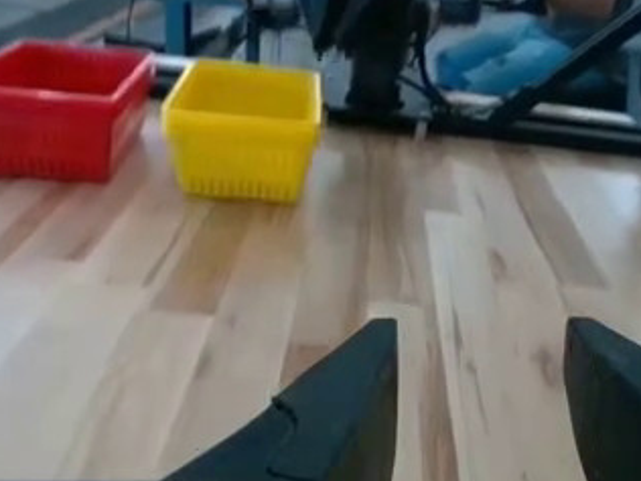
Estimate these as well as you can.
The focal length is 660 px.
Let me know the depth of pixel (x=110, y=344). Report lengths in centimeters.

Approximately 37.6 cm.

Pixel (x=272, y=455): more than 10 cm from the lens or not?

Nope

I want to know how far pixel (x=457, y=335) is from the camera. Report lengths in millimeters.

The depth is 398 mm.

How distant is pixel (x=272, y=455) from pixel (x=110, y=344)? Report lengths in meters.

About 0.331 m.

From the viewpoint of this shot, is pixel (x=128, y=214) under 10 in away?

Nope

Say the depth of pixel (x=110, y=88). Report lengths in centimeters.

Close to 65.7 cm.

